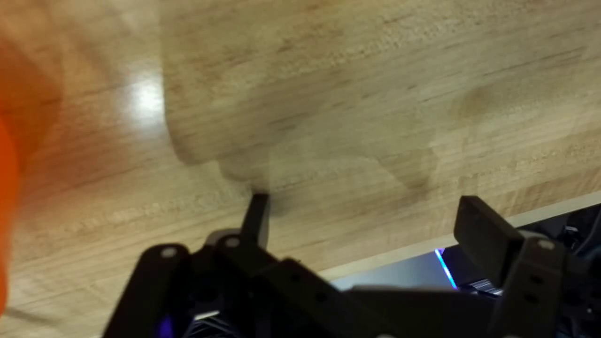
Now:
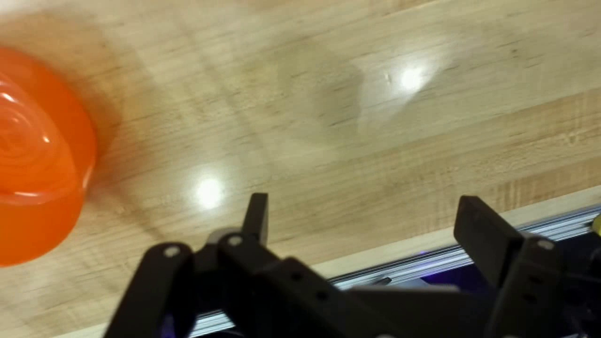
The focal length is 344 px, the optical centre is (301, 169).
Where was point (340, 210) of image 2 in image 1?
[398, 205]
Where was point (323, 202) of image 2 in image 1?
[380, 199]
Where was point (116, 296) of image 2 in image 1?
[81, 319]
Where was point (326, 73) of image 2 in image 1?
[447, 16]
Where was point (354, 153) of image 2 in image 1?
[442, 138]
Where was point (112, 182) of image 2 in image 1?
[57, 191]
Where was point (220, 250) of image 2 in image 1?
on the gripper
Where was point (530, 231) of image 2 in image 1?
hidden
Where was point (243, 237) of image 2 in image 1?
on the gripper
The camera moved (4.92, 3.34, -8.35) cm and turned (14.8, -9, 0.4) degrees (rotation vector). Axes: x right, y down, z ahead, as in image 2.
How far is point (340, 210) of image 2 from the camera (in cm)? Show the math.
In image 1: (398, 205)
Lens distortion: small
With the camera's turn undone = (398, 205) rotated by (-14.8, 9, -0.4) degrees = (469, 304)
Disparity in x = 469 - 340 = 129 px
Pixels from centre = 469 - 301 = 168 px
Depth = (focal length * move right - pixels from centre * move ahead) / disparity = (344 * 4.92 - 168 * (-8.35)) / 129 = (1692.48 - (-1402.8)) / 129 = 3095.28 / 129 = 24.0 cm
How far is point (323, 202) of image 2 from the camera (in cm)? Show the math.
In image 1: (380, 199)
Lens distortion: small
With the camera's turn undone = (380, 199) rotated by (-14.8, 9, -0.4) degrees = (447, 296)
Disparity in x = 447 - 323 = 124 px
Pixels from centre = 447 - 301 = 146 px
Depth = (focal length * move right - pixels from centre * move ahead) / disparity = (344 * 4.92 - 146 * (-8.35)) / 124 = (1692.48 - (-1219.1)) / 124 = 2911.58 / 124 = 23.5 cm
